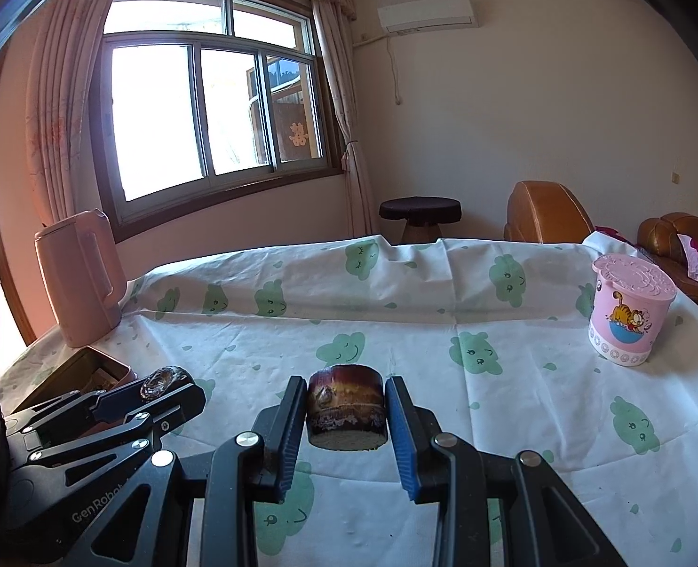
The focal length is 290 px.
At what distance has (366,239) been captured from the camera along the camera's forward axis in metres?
0.380

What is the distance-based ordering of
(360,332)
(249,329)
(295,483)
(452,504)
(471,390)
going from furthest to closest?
(249,329), (360,332), (471,390), (295,483), (452,504)

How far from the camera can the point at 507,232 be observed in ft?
5.906

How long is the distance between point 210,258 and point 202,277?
1.57 inches

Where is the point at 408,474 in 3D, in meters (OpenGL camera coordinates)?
(0.017, -0.054, -0.068)

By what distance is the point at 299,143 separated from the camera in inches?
78.92

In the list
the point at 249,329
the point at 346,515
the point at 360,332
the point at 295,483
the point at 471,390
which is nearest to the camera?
the point at 346,515

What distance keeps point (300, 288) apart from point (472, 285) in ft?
0.661

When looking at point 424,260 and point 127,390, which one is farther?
point 424,260

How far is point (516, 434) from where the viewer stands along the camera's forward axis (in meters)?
0.152

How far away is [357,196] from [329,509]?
231.4cm

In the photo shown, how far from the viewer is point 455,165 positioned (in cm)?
211.2

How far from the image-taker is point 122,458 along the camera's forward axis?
0.063 m

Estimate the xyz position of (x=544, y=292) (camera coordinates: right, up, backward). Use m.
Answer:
(0.225, -0.005, -0.277)

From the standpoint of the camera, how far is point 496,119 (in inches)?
70.23

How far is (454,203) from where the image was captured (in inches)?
73.75

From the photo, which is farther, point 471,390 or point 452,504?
point 471,390

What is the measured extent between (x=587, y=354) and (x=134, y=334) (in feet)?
1.884

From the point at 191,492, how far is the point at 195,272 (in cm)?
40.3

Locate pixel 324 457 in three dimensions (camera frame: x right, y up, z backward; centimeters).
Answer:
(-1.6, -11.3, -16.3)

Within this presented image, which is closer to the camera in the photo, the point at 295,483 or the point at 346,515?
the point at 346,515

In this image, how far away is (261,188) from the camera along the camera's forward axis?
1587mm

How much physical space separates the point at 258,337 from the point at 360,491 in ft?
0.689
